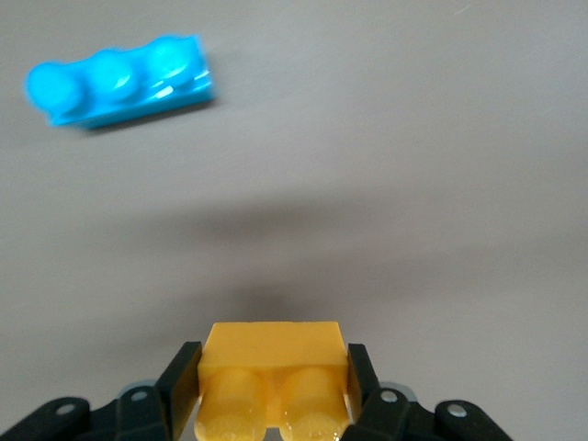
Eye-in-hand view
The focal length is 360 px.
From where the picture was taken, the blue brick @ (119, 79) is about 0.192 meters away.
From where the picture was taken, point (169, 231) is about 0.262 meters away.
The depth of point (125, 84) is 0.194 meters.
The distance of point (470, 118) from the blue brick @ (119, 79) is about 0.244 meters.
Judging by eye, point (483, 271) is 0.300 meters from the camera.
The distance between the lens and point (470, 118) is 0.272 meters.
